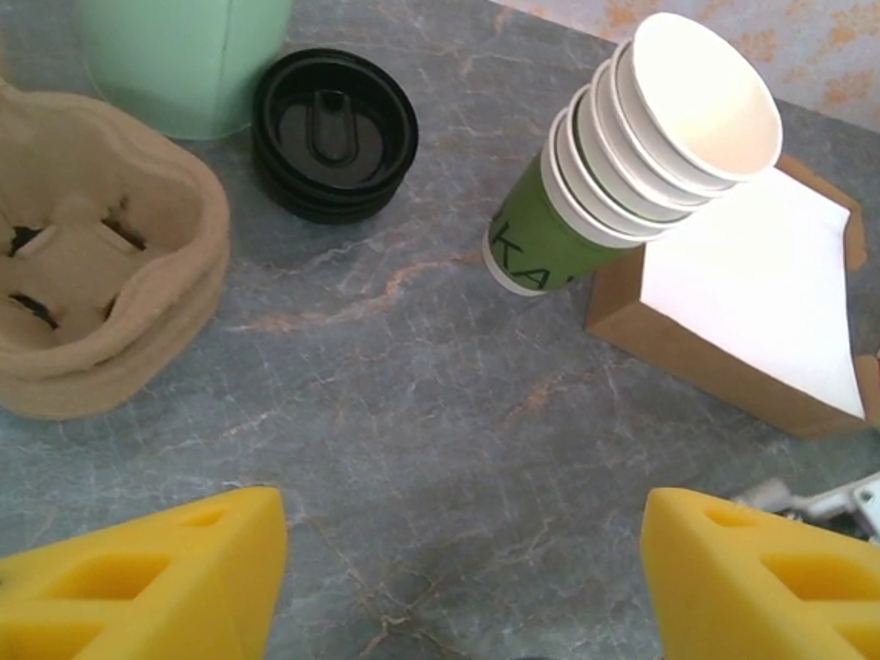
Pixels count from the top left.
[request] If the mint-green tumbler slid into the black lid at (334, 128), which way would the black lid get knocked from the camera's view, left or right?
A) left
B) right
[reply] B
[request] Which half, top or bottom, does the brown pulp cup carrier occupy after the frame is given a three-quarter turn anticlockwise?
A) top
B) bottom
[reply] A
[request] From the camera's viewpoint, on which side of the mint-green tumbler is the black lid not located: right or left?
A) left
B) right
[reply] A
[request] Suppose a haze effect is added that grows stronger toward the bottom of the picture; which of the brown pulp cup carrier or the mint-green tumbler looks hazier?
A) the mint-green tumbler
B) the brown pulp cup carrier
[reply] B
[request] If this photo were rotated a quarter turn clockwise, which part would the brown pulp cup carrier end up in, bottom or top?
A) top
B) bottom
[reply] A
